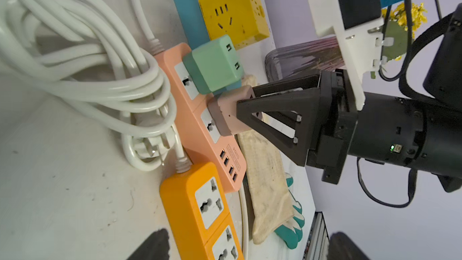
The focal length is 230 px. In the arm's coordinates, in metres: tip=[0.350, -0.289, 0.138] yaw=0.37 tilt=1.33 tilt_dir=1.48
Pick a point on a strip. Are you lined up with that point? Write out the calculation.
Strip: at (193, 128)
Where the gripper would land, going straight down: (88, 256)
Offset right in the picture ≈ 0.045 m
Offset up in the picture ≈ 0.105 m
Picture right, in the arm's axes = (cos(yaw), sin(yaw)) = (cos(0.37), sin(0.37)) = (0.932, 0.362)
Picture up, in the arm's axes = (-sin(yaw), cos(yaw)) = (-0.362, 0.932)
Move = offset right · picture right + offset up · picture up = 0.045 · (0.932, 0.362) + 0.105 · (-0.362, 0.932) = (0.004, 0.114) m
New position = tip + move = (0.350, -0.289) + (0.004, 0.114) = (0.354, -0.175) m
Length of the move = √(0.004² + 0.114²) = 0.114 m
Lined up (within 0.02 m)? 0.114 ≥ 0.02, so no
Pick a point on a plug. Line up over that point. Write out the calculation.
Plug: at (226, 116)
Where the gripper would land, going straight down: (88, 256)
Offset right in the picture ≈ 0.066 m
Offset up in the picture ≈ 0.123 m
Picture right, in the arm's axes = (cos(yaw), sin(yaw)) = (cos(0.37), sin(0.37)) = (0.932, 0.362)
Picture up, in the arm's axes = (-sin(yaw), cos(yaw)) = (-0.362, 0.932)
Move = offset right · picture right + offset up · picture up = 0.066 · (0.932, 0.362) + 0.123 · (-0.362, 0.932) = (0.017, 0.139) m
New position = tip + move = (0.350, -0.289) + (0.017, 0.139) = (0.367, -0.150) m
Length of the move = √(0.017² + 0.139²) = 0.140 m
Lined up before the move (within 0.02 m)? 0.140 ≥ 0.02, so no
